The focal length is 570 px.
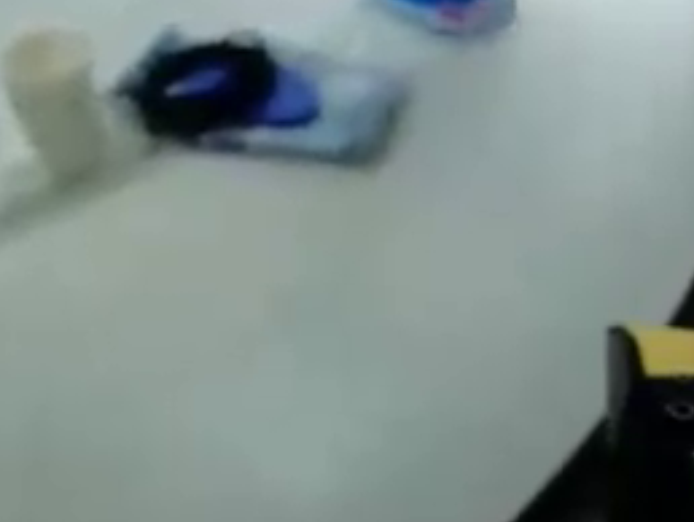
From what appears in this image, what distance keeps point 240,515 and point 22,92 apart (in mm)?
265

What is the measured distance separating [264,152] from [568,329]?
0.221 metres

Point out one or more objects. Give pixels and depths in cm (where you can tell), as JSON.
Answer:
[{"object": "coiled cable", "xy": [205, 90]}, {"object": "flat pack", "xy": [326, 111], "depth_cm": 39.2}, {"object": "table", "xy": [283, 380], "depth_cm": 26.3}]

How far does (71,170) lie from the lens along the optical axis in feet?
1.140

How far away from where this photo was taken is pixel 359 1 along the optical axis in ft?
1.746

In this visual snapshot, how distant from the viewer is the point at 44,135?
1.055ft

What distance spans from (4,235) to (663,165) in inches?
17.37

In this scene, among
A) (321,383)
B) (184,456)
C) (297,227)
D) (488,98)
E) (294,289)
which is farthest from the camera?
(488,98)

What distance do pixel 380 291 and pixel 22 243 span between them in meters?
0.214

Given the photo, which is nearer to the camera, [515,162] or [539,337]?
[539,337]

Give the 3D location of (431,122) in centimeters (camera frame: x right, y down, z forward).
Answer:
(6.1, -9.6, 39.5)

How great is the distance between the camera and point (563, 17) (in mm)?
506

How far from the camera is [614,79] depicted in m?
0.428

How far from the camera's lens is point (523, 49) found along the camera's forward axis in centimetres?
46.3

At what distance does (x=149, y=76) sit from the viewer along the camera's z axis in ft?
1.316

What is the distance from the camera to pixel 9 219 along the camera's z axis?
1.063 feet

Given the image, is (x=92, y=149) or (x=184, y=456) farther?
(x=92, y=149)

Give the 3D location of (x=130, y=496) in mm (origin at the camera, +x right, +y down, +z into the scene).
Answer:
(-86, 107, 220)
